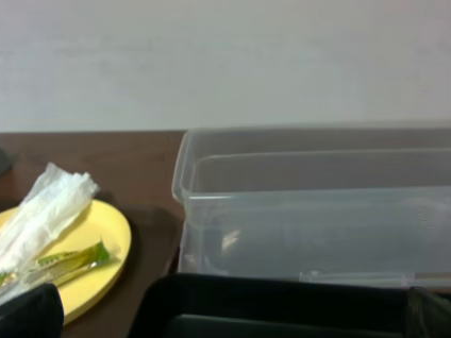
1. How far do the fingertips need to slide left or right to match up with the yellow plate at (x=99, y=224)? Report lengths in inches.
Left by 5.6 in
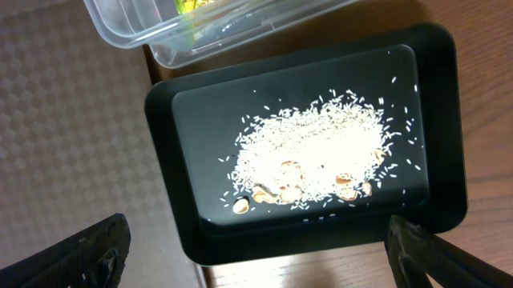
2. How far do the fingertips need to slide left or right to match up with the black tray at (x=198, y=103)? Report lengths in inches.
Left by 2.3 in
